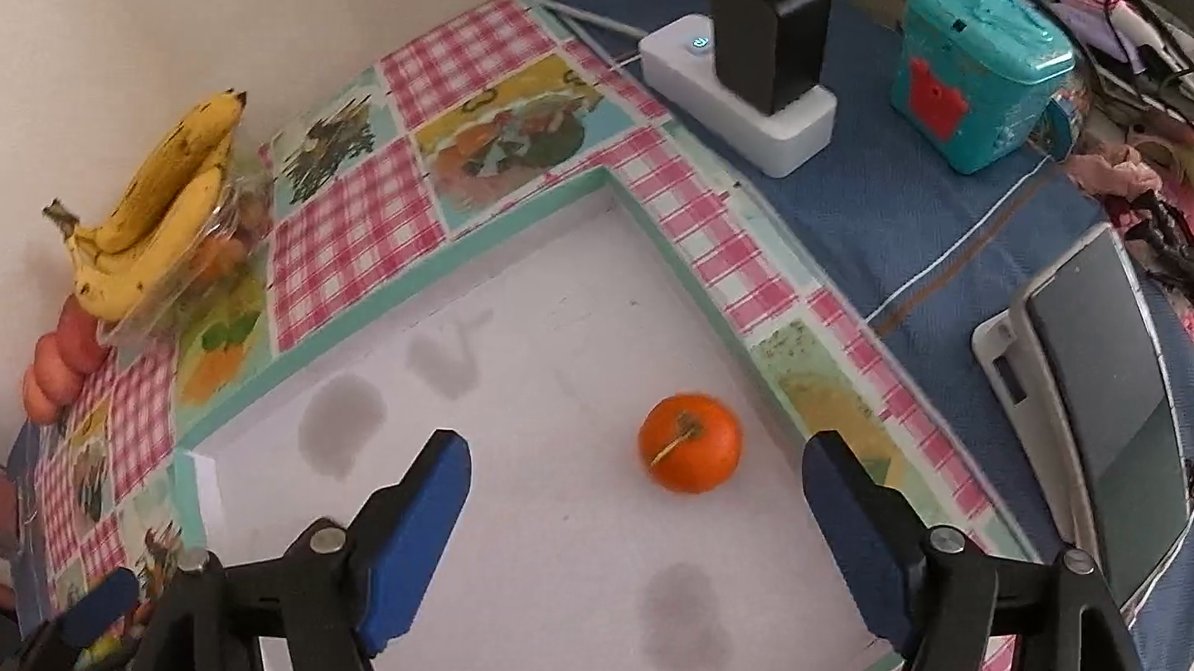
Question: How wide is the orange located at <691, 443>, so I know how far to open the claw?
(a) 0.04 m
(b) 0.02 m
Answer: (a) 0.04 m

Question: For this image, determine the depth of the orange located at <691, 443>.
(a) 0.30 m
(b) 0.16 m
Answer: (b) 0.16 m

